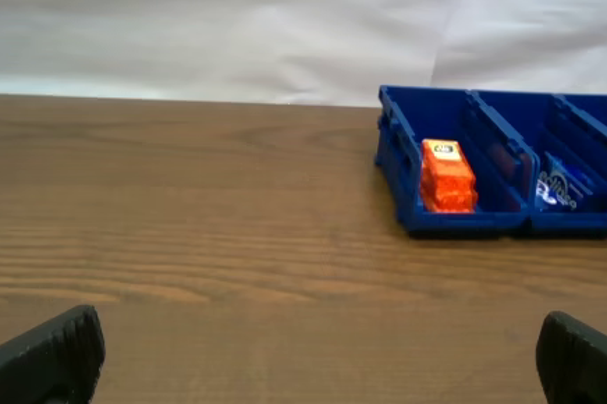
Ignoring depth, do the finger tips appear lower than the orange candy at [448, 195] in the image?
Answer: yes
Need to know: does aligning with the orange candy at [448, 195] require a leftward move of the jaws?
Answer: no
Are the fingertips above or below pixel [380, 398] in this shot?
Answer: above
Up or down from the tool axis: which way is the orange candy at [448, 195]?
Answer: down
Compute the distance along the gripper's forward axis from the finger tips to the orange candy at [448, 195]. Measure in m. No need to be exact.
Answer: about 0.29 meters
